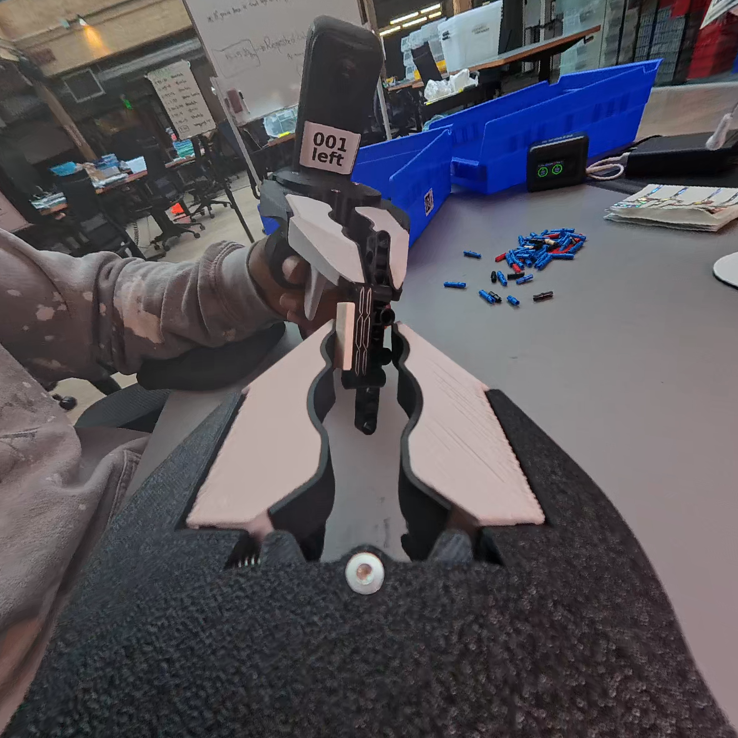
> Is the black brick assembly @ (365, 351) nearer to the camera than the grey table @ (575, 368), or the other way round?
black brick assembly
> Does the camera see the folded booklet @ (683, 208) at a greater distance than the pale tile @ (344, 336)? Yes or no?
Yes.
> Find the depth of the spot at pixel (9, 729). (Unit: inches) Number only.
1.7
